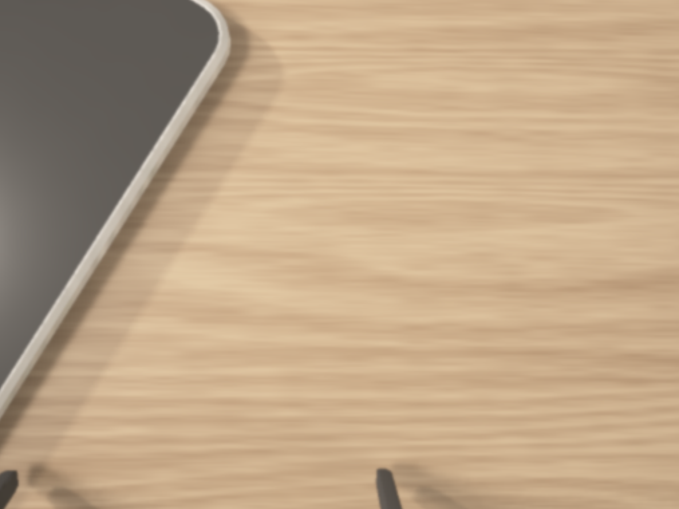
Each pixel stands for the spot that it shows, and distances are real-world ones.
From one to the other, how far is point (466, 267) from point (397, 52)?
56 mm

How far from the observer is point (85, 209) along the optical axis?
156 millimetres

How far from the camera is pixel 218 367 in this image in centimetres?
16.7

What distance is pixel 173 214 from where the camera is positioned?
0.544ft

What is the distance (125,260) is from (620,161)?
126 millimetres

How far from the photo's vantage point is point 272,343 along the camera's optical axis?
0.550 feet

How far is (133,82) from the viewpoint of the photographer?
157mm

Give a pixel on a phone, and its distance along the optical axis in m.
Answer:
(15, 165), 0.155 m

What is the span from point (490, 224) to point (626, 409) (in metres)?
0.057

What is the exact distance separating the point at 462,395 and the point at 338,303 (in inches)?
1.51

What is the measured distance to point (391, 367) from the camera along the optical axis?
170 mm

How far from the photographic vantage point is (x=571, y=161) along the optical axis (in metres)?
0.173

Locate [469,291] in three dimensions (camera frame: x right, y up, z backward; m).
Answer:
(0.032, -0.009, -0.171)

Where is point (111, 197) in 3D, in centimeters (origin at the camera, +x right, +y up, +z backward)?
(-5.3, 1.3, -15.7)

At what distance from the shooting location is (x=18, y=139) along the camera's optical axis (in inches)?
6.12
